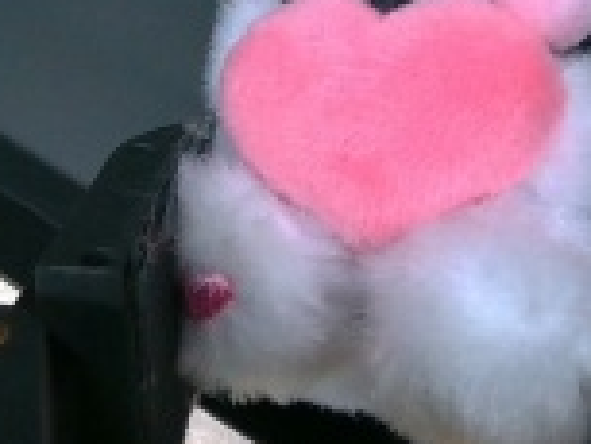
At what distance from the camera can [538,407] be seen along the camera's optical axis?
0.242 ft

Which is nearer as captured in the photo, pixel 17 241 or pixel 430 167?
pixel 430 167

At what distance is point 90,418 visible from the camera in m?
0.078

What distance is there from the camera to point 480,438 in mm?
76

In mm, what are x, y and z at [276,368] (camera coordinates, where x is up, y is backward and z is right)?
(-14, -84, -2)

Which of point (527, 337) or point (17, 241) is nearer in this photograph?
point (527, 337)

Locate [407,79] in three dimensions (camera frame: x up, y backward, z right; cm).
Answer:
(1.3, -7.5, 1.0)

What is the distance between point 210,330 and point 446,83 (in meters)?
0.034

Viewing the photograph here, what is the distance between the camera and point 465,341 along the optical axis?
0.073 meters

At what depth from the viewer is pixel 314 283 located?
7.9cm

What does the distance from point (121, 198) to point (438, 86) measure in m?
0.033

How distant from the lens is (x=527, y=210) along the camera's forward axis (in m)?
0.077

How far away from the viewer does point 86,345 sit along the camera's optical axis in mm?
75

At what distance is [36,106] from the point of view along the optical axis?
141 mm

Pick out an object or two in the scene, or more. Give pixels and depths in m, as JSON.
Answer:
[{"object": "pink heart", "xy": [419, 86], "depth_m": 0.075}]

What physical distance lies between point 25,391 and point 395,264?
1.30 inches
